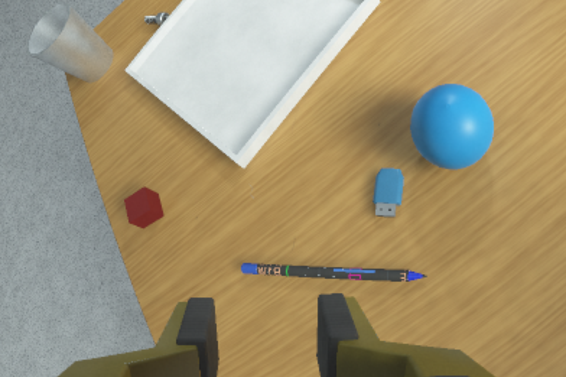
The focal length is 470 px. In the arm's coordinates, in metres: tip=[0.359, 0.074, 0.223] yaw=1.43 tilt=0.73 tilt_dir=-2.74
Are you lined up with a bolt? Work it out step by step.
Bolt: at (156, 19)
Where the gripper would land if lowered vertically: (389, 340)
Gap right in the picture ≈ -0.205 m
Gap up in the picture ≈ 0.347 m
Picture right, in the arm's axes = (cos(yaw), sin(yaw)) = (cos(1.43), sin(1.43)) = (0.140, 0.990)
Picture up, in the arm's axes = (-sin(yaw), cos(yaw)) = (-0.990, 0.140)
Move = gap right × picture right + gap up × picture up = -0.205 × (0.140, 0.990) + 0.347 × (-0.990, 0.140) = (-0.372, -0.154) m
Goal = tip + move = (0.359, 0.074) + (-0.372, -0.154) = (-0.013, -0.080) m
Distance to move = √((-0.372)² + (-0.154)²) = 0.403 m
Lined up (within 0.02 m)? 0.403 ≥ 0.02, so no
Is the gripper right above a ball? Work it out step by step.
Ball: at (452, 126)
Where the gripper would land if lowered vertically: (389, 340)
Gap right in the picture ≈ 0.064 m
Gap up in the picture ≈ 0.118 m
Picture right, in the arm's axes = (cos(yaw), sin(yaw)) = (cos(1.43), sin(1.43)) = (0.140, 0.990)
Picture up, in the arm's axes = (-sin(yaw), cos(yaw)) = (-0.990, 0.140)
Move = gap right × picture right + gap up × picture up = 0.064 × (0.140, 0.990) + 0.118 × (-0.990, 0.140) = (-0.108, 0.080) m
Goal = tip + move = (0.359, 0.074) + (-0.108, 0.080) = (0.251, 0.154) m
Distance to move = √((-0.108)² + 0.080²) = 0.134 m
Lined up (within 0.02 m)? 0.134 ≥ 0.02, so no
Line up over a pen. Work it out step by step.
Pen: at (331, 272)
Where the gripper would land if lowered vertically: (389, 340)
Gap right in the picture ≈ -0.034 m
Gap up in the picture ≈ 0.051 m
Picture right, in the arm's axes = (cos(yaw), sin(yaw)) = (cos(1.43), sin(1.43)) = (0.140, 0.990)
Picture up, in the arm's axes = (-sin(yaw), cos(yaw)) = (-0.990, 0.140)
Move = gap right × picture right + gap up × picture up = -0.034 × (0.140, 0.990) + 0.051 × (-0.990, 0.140) = (-0.055, -0.027) m
Goal = tip + move = (0.359, 0.074) + (-0.055, -0.027) = (0.304, 0.047) m
Distance to move = √((-0.055)² + (-0.027)²) = 0.061 m
Lined up already (within 0.02 m)? 0.061 ≥ 0.02, so no
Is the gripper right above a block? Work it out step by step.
Block: at (143, 207)
Where the gripper would land if lowered vertically: (389, 340)
Gap right in the picture ≈ -0.194 m
Gap up in the picture ≈ 0.123 m
Picture right, in the arm's axes = (cos(yaw), sin(yaw)) = (cos(1.43), sin(1.43)) = (0.140, 0.990)
Picture up, in the arm's axes = (-sin(yaw), cos(yaw)) = (-0.990, 0.140)
Move = gap right × picture right + gap up × picture up = -0.194 × (0.140, 0.990) + 0.123 × (-0.990, 0.140) = (-0.149, -0.175) m
Goal = tip + move = (0.359, 0.074) + (-0.149, -0.175) = (0.210, -0.101) m
Distance to move = √((-0.149)² + (-0.175)²) = 0.230 m
Lined up (within 0.02 m)? 0.230 ≥ 0.02, so no
